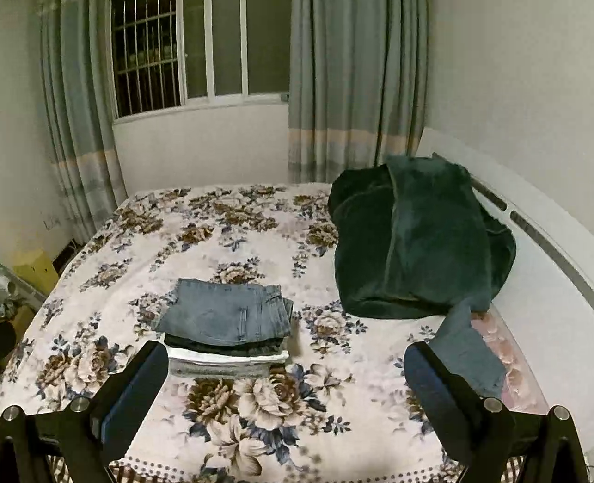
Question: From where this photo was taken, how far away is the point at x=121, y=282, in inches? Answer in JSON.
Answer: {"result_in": 38.1}

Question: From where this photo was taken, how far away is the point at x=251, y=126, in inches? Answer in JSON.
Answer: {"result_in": 70.0}

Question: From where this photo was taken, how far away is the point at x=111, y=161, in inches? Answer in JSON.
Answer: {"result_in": 68.3}

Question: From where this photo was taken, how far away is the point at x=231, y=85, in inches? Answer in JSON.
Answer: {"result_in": 67.8}

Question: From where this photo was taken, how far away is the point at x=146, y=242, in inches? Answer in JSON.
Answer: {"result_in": 47.6}

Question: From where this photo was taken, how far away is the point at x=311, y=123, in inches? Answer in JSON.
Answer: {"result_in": 66.7}

